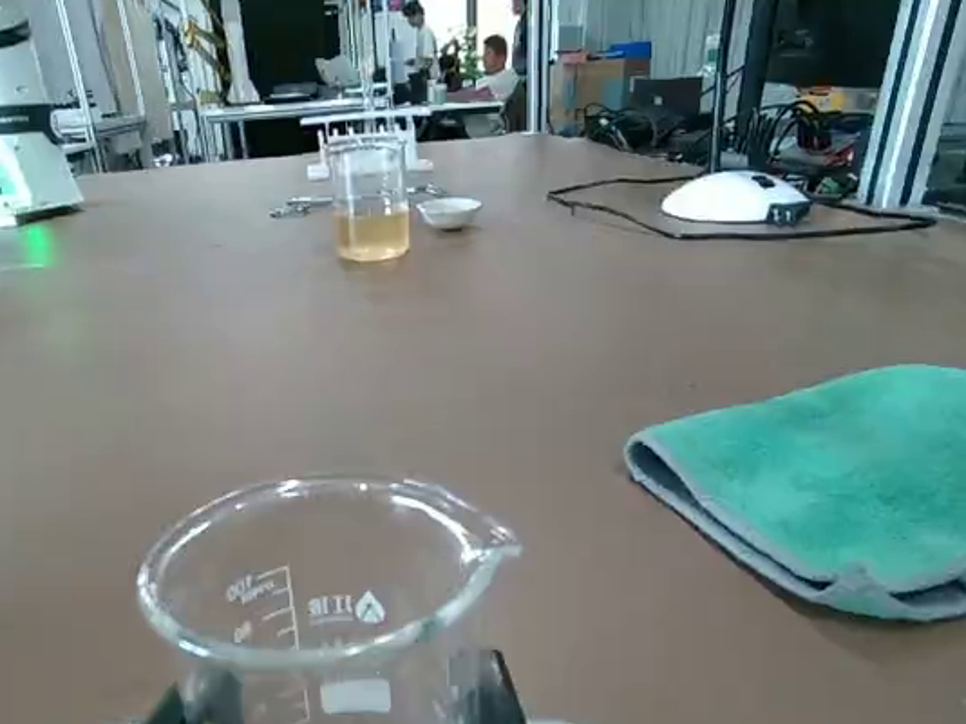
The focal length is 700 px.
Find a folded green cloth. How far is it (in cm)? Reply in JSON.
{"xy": [823, 471], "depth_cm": 24.9}
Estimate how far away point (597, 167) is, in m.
1.109
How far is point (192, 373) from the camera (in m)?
0.420
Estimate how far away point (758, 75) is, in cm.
129.0
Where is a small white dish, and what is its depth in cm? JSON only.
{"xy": [445, 210], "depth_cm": 75.1}
